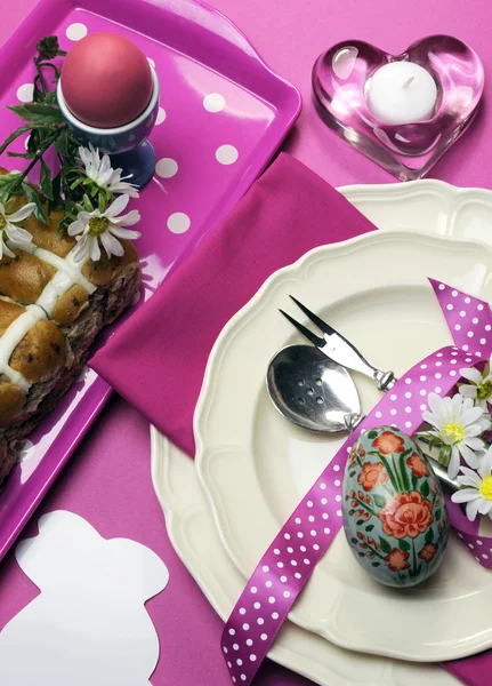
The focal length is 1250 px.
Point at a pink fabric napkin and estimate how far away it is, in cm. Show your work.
Position in the image: (218, 295)
Endpoints: (191, 455), (282, 153)
Size in the image = √((282 - 191)² + (455 - 153)²) = 315 px
Physical size ≈ 15.9 cm
Distance = focal length · physical size / size in the image = 1250 · 15.9 / 315 = 63.1 cm
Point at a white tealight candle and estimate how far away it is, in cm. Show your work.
Position in the image: (402, 93)
Endpoints: (367, 93), (436, 94)
Size in the image = √((436 - 367)² + (94 - 93)²) = 69 px
Physical size ≈ 3.7 cm
Distance = focal length · physical size / size in the image = 1250 · 3.7 / 69 = 67.0 cm
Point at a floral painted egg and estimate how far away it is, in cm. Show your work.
Position in the image: (394, 509)
Endpoints: (378, 428), (409, 585)
Size in the image = √((409 - 378)² + (585 - 428)²) = 160 px
Physical size ≈ 7.1 cm
Distance = focal length · physical size / size in the image = 1250 · 7.1 / 160 = 55.5 cm
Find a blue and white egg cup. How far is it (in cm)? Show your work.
Position in the image: (122, 137)
Endpoints: (58, 102), (154, 156)
Size in the image = √((154 - 58)² + (156 - 102)²) = 110 px
Physical size ≈ 5.5 cm
Distance = focal length · physical size / size in the image = 1250 · 5.5 / 110 = 62.5 cm
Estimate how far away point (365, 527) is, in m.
0.548
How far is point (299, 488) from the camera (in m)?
0.604
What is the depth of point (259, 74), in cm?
69.2
